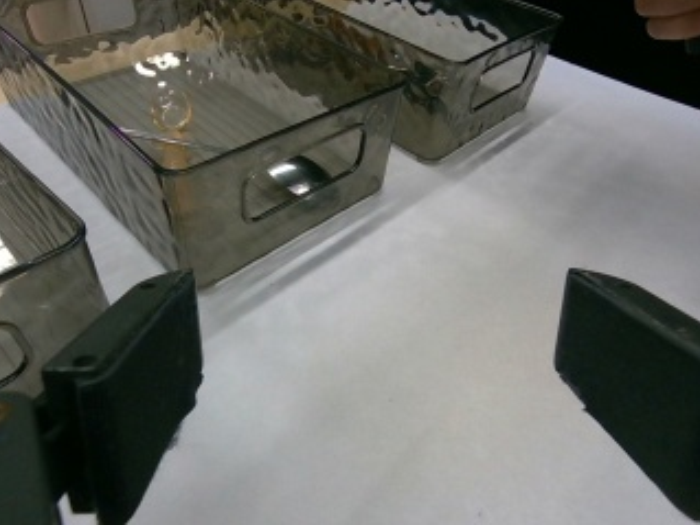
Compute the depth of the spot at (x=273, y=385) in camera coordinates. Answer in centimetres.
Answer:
21.3 centimetres
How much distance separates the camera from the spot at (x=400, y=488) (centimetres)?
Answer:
18.8 centimetres
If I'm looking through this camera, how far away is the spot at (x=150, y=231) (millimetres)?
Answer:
239 millimetres
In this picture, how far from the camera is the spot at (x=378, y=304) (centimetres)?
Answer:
25.2 centimetres
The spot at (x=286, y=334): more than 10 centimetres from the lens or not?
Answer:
yes
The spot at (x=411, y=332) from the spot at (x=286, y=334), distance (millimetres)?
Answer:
63 millimetres
